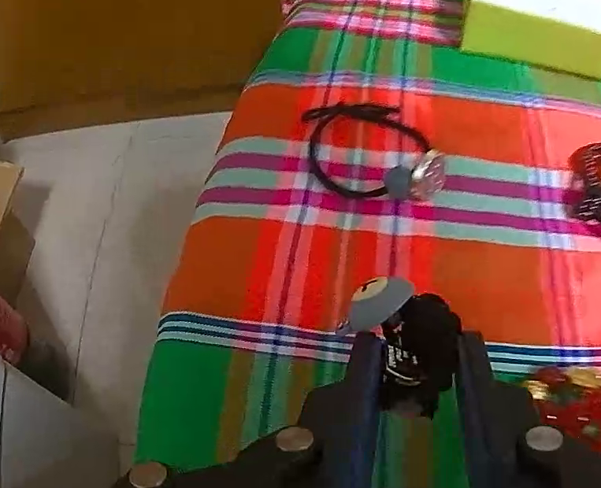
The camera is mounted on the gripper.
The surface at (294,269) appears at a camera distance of 0.17 meters.
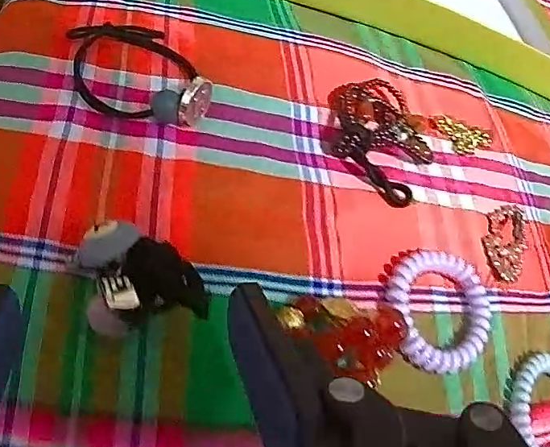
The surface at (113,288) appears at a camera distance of 0.13 meters.
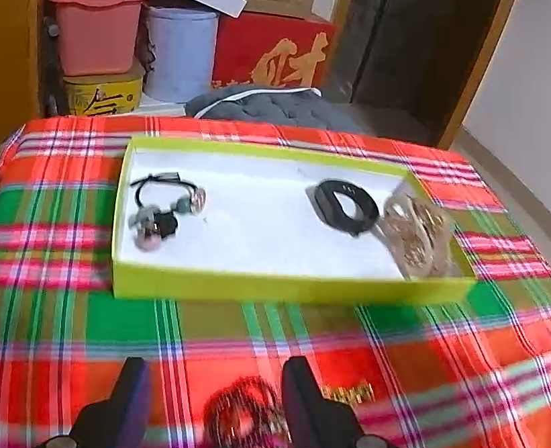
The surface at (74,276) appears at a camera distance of 0.25 meters.
